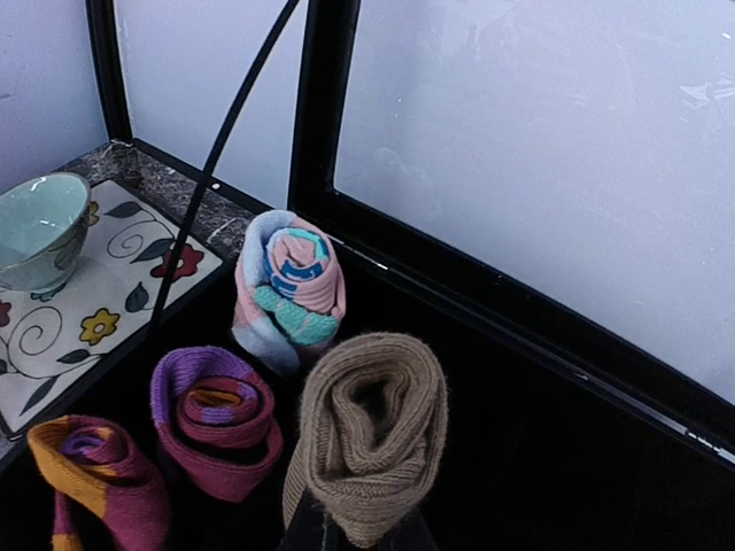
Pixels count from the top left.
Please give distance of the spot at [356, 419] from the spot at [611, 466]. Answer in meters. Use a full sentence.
The straight-line distance between the spot at [356, 419] and the spot at [611, 466] is 0.183 metres.
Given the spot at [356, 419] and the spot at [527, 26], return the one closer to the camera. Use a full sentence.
Of the spot at [356, 419] and the spot at [527, 26], the camera is closer to the spot at [356, 419].
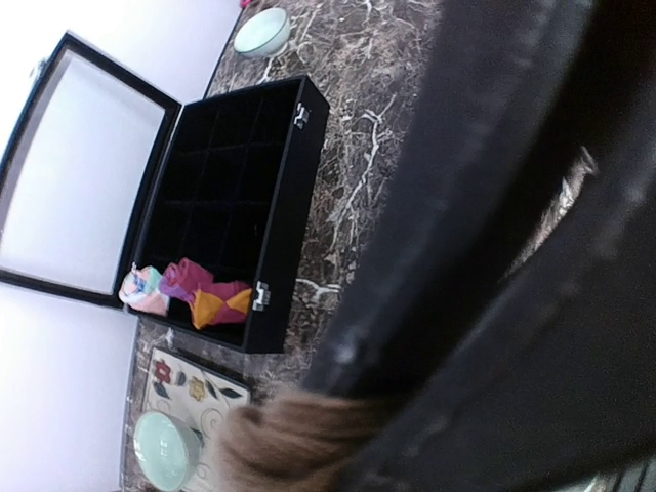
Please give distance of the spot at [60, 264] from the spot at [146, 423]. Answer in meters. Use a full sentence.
The straight-line distance between the spot at [60, 264] and the spot at [146, 423] is 0.258 metres.
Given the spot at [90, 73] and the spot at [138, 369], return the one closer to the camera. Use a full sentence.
Of the spot at [90, 73] and the spot at [138, 369], the camera is closer to the spot at [90, 73].
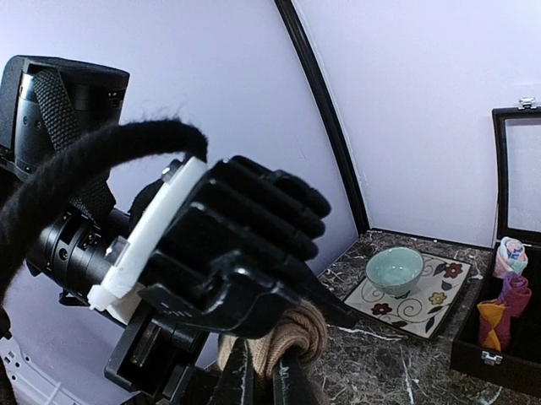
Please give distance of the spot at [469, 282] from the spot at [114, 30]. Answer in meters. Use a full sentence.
The straight-line distance between the spot at [469, 282] and the spot at [114, 30] is 0.843 metres.
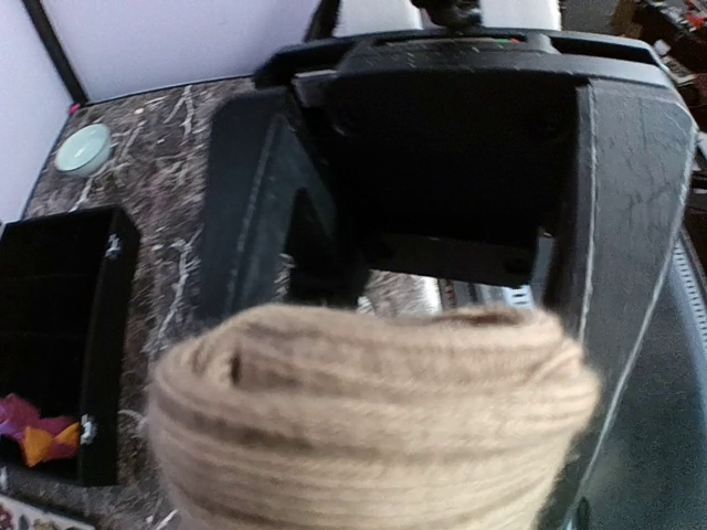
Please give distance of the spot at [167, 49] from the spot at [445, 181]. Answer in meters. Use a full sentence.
The straight-line distance between the spot at [167, 49] and the spot at [445, 181] is 0.841 metres.
